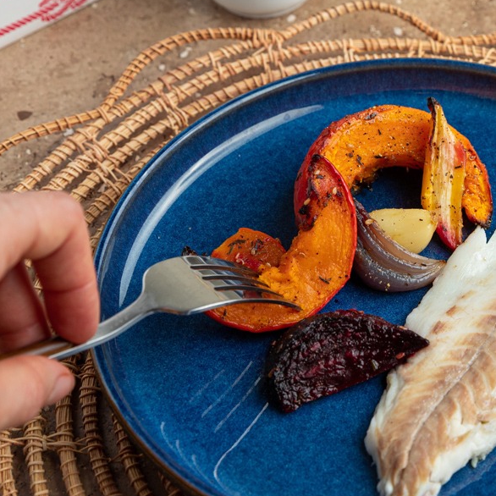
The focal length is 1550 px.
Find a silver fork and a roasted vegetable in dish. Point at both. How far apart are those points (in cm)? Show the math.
Silver fork: at (168, 295), depth ≈ 56.9 cm
Roasted vegetable in dish: at (333, 355), depth ≈ 57.2 cm
Offset in the image plane ≈ 6.4 cm
Depth offset = 57.2 − 56.9 = 0.3 cm
Total distance = √(offset in the image plane² + depth offset²) = √(6.4² + 0.3²) = 6.4 cm
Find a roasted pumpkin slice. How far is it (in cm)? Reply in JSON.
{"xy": [394, 149], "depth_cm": 64.3}
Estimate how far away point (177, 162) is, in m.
0.65
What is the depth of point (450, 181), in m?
0.63
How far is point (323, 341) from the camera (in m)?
0.57
